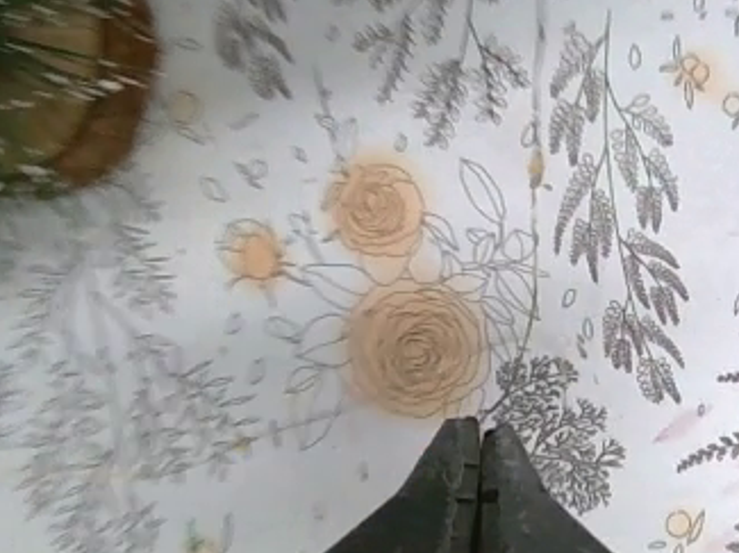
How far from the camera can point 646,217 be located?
0.24 metres

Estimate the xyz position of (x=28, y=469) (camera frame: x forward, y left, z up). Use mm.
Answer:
(280, 102, -59)

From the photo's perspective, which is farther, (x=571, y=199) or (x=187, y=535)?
(x=187, y=535)

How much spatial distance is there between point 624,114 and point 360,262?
0.09m

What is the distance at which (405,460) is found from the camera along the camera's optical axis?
0.841 feet

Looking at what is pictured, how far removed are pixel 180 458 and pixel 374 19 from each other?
140 mm

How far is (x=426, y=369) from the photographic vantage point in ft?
0.84

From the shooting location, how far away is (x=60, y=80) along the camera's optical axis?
23.7cm

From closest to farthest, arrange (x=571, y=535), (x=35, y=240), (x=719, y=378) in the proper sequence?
(x=571, y=535) < (x=719, y=378) < (x=35, y=240)

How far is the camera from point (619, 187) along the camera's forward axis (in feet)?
0.81

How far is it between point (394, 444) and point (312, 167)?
0.275ft

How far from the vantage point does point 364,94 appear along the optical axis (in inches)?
10.30

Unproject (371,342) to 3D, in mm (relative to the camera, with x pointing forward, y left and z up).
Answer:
(259, -1, -19)

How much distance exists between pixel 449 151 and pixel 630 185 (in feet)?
0.17

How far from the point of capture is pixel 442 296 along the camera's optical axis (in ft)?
0.84

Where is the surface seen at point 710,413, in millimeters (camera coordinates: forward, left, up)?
(239, -96, -38)

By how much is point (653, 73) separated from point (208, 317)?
0.15 m

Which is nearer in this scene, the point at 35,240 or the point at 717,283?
the point at 717,283

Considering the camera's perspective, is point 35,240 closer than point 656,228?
No

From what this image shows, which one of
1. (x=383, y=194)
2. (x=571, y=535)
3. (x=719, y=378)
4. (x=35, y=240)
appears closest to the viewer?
(x=571, y=535)

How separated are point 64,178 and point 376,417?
10.7cm

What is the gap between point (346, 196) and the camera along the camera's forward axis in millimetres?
262

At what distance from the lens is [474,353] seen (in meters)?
0.25
